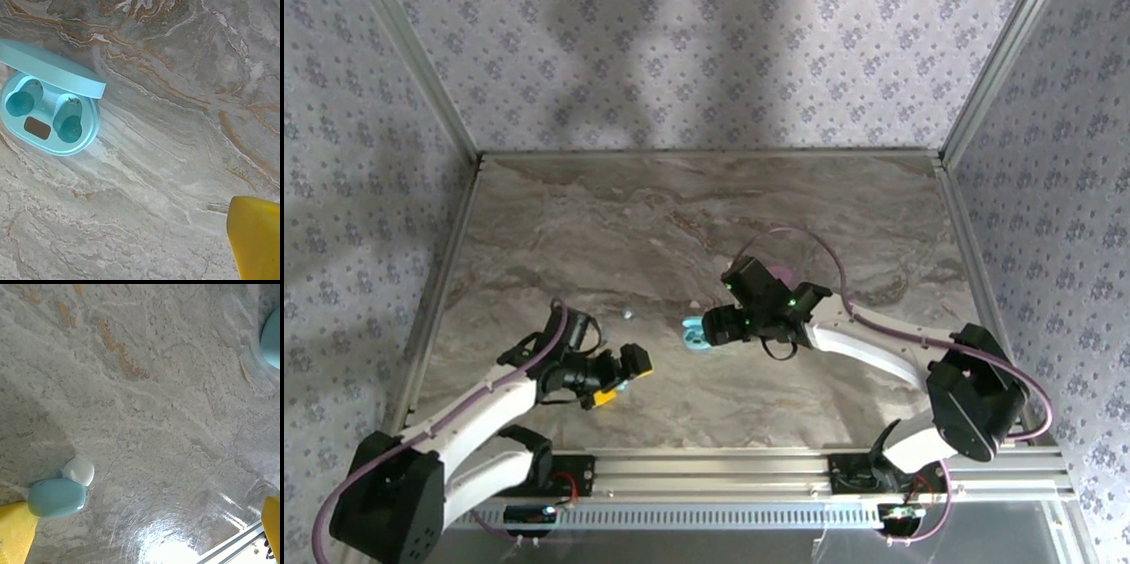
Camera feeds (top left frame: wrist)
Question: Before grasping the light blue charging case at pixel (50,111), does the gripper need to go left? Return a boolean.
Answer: True

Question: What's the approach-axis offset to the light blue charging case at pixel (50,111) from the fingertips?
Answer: 8.3 centimetres

